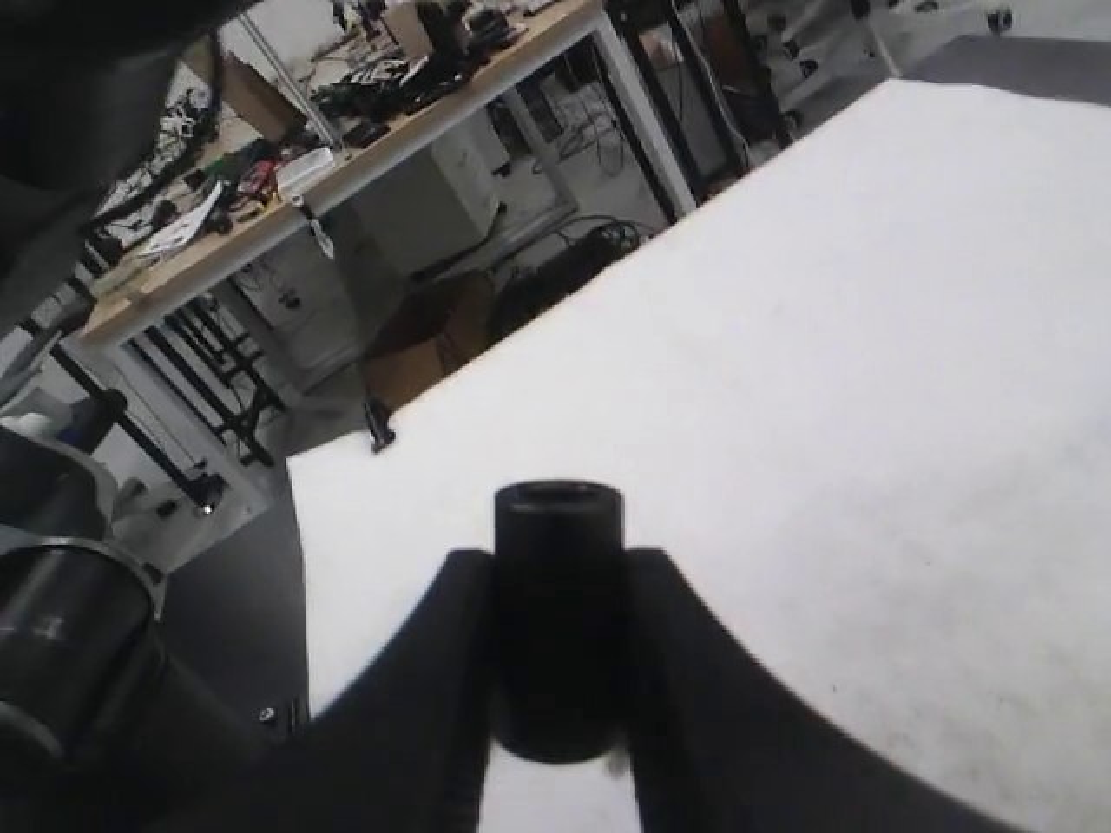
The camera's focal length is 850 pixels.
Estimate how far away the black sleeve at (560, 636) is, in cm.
10.6
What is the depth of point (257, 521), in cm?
69.4
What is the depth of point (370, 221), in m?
3.039
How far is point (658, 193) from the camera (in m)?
2.371
